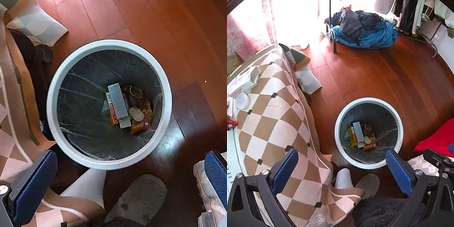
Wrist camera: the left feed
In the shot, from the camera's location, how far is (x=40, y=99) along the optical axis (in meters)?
0.567

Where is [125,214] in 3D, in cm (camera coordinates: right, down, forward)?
(3.0, 30.7, 48.0)

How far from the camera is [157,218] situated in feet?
1.783

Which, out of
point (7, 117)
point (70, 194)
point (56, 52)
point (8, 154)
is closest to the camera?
point (8, 154)

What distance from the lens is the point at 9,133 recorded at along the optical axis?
0.307 m

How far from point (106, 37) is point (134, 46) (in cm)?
35.2

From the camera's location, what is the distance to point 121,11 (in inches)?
24.42

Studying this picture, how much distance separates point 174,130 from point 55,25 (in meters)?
0.587

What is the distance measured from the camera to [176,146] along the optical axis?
21.57 inches

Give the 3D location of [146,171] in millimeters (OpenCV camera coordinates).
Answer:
(105, 196, 566)

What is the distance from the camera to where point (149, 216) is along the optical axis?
0.488m

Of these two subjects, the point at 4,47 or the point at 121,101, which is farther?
the point at 121,101

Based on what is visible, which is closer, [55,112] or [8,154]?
[8,154]

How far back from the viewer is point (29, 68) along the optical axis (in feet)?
1.999

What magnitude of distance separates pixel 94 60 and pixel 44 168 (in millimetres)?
322

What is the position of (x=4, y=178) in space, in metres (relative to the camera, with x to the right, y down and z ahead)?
(-0.181, 0.109, 0.240)

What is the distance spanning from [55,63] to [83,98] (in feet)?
0.979

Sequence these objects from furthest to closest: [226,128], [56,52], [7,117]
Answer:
[56,52] > [226,128] > [7,117]

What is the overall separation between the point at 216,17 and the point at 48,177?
2.407ft

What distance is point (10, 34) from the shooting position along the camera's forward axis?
43.3cm

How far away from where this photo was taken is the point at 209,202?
0.234 m

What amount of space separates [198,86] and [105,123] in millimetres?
329

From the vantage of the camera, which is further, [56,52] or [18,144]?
[56,52]
